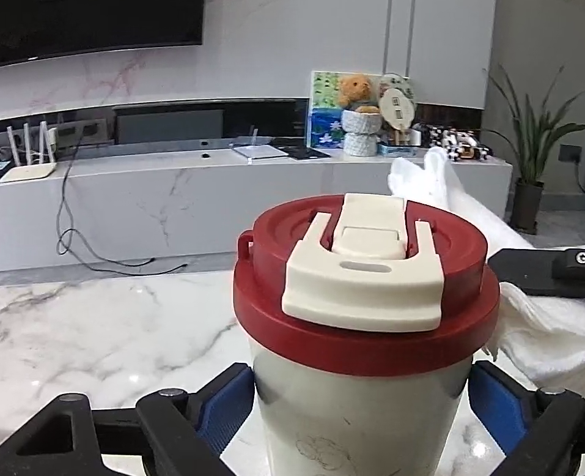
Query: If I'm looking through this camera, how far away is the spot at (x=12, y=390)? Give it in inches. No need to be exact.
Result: 13 inches
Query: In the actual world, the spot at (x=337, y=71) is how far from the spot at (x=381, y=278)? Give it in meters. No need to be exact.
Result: 1.73 meters
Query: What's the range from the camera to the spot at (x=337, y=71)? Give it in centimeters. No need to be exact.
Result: 169 centimeters
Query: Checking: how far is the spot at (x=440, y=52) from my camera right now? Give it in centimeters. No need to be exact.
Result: 173 centimeters
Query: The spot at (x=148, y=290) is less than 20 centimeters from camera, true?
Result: no
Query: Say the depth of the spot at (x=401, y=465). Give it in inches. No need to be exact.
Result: 5 inches
